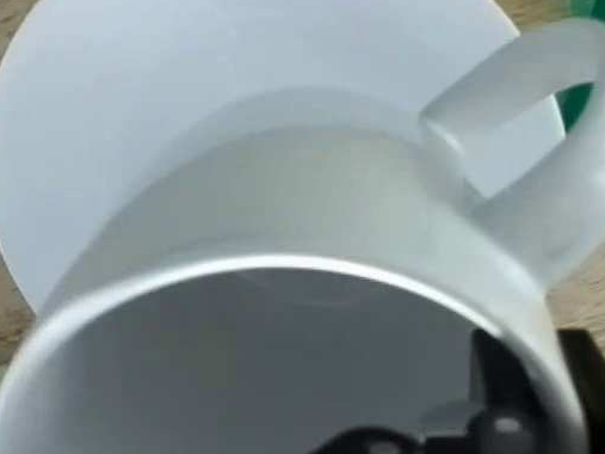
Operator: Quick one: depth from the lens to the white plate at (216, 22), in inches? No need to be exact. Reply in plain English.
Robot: In this image, the depth of the white plate at (216, 22) is roughly 10 inches.
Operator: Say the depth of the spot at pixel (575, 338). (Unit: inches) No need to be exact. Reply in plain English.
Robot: The depth of the spot at pixel (575, 338) is 6 inches.
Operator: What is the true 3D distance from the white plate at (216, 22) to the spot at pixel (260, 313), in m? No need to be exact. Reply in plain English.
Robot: The direct distance between the white plate at (216, 22) and the spot at pixel (260, 313) works out to 0.08 metres.
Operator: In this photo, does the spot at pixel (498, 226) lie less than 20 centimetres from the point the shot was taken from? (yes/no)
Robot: yes
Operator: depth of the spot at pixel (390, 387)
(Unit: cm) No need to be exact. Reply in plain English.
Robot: Relative to the camera, the spot at pixel (390, 387) sits at a depth of 21 centimetres.
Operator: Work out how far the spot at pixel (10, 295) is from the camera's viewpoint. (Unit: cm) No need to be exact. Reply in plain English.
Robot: The distance between the lens and the spot at pixel (10, 295) is 30 centimetres.
